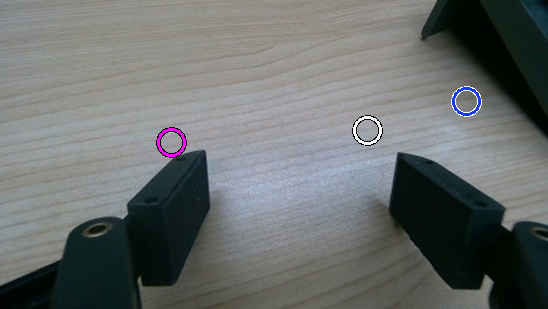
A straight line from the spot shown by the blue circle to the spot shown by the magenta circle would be 139 mm long.
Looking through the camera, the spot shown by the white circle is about 124 mm away.
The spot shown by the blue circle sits 133 mm from the camera.
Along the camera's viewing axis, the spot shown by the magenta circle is 121 mm out.
